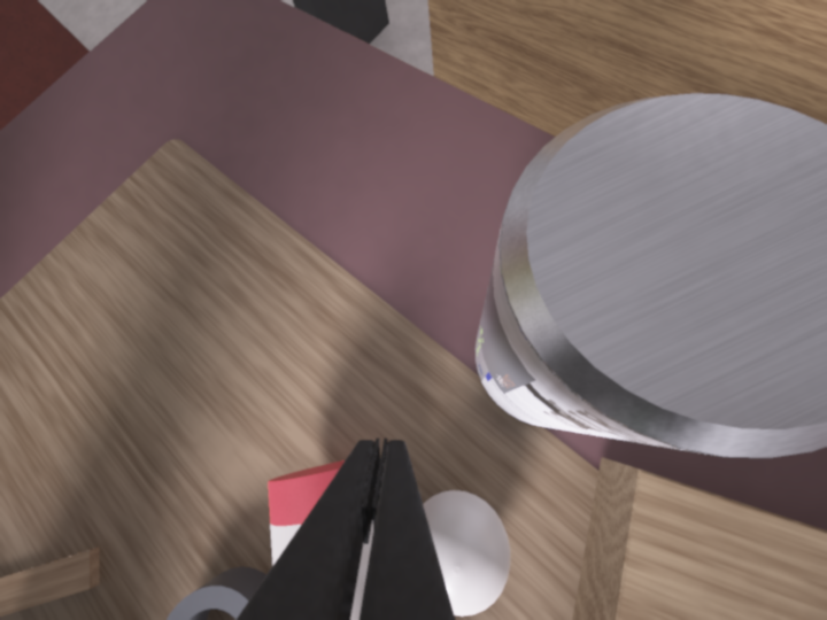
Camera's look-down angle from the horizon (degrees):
72
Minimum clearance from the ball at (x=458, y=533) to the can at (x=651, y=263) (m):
0.04
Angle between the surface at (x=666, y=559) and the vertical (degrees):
90
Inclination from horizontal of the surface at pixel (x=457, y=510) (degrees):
54
